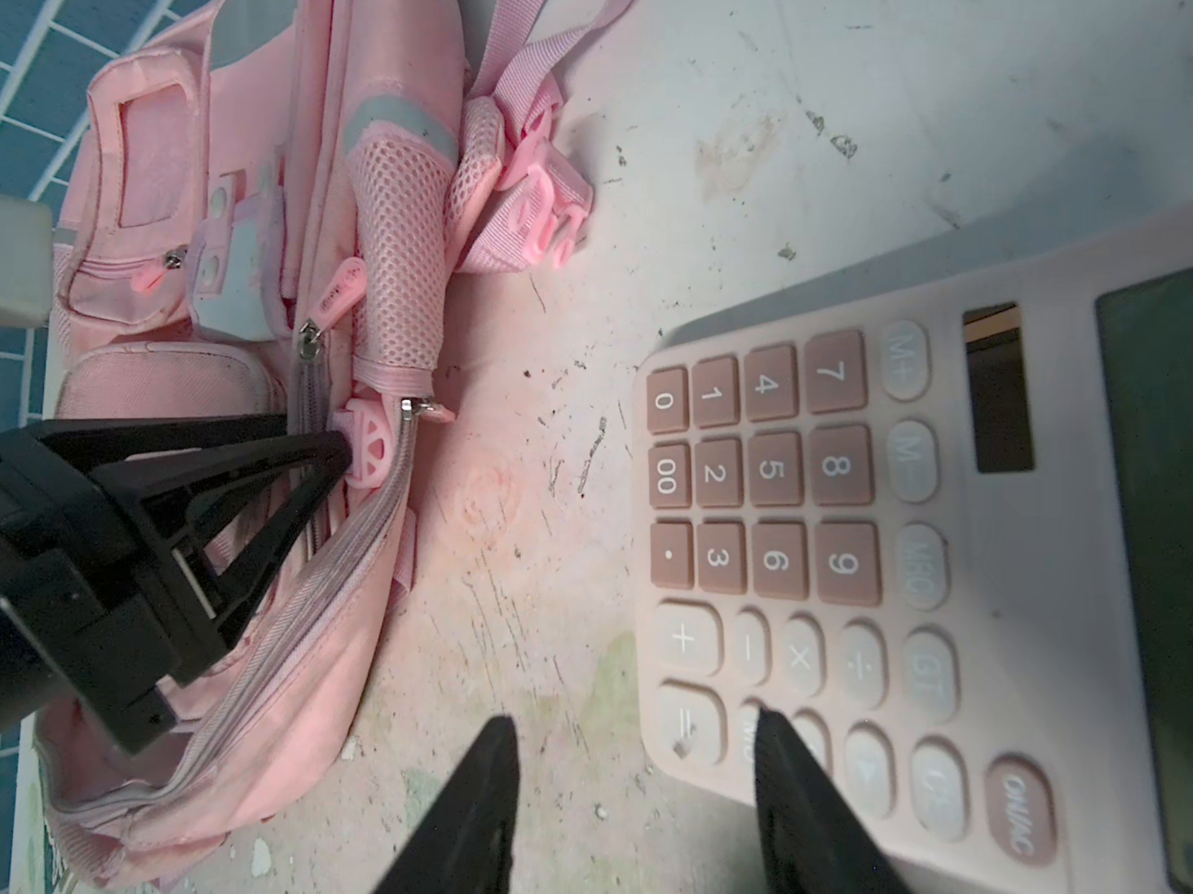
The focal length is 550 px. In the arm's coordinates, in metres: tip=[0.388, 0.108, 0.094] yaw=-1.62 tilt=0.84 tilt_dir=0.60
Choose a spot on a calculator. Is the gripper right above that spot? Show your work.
Calculator: pixel (1013, 501)
Where the gripper would land: (748, 668)
Gap right in the image ≈ 0.061 m
Gap up in the image ≈ 0.038 m
Image right, in the arm's axes = (cos(yaw), sin(yaw)) = (cos(-1.62), sin(-1.62)) = (-0.049, -0.999)
Image up, in the arm's axes = (-sin(yaw), cos(yaw)) = (0.999, -0.049)
Move = gap right × image right + gap up × image up = 0.061 × (-0.049, -0.999) + 0.038 × (0.999, -0.049) = (0.035, -0.063) m
Target = tip + move = (0.388, 0.108) + (0.035, -0.063) = (0.423, 0.045) m
Length of the move = √(0.035² + (-0.063)²) = 0.072 m
Lined up (within 0.02 m)? 0.072 ≥ 0.02, so no
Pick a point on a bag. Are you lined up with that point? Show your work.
Bag: pixel (295, 169)
Where the gripper would land: (748, 668)
Gap right in the image ≈ -0.172 m
Gap up in the image ≈ 0.172 m
Image right, in the arm's axes = (cos(yaw), sin(yaw)) = (cos(-1.62), sin(-1.62)) = (-0.049, -0.999)
Image up, in the arm's axes = (-sin(yaw), cos(yaw)) = (0.999, -0.049)
Move = gap right × image right + gap up × image up = -0.172 × (-0.049, -0.999) + 0.172 × (0.999, -0.049) = (0.180, 0.163) m
Target = tip + move = (0.388, 0.108) + (0.180, 0.163) = (0.568, 0.271) m
Length of the move = √(0.180² + 0.163²) = 0.243 m
Lined up (within 0.02 m)? 0.243 ≥ 0.02, so no
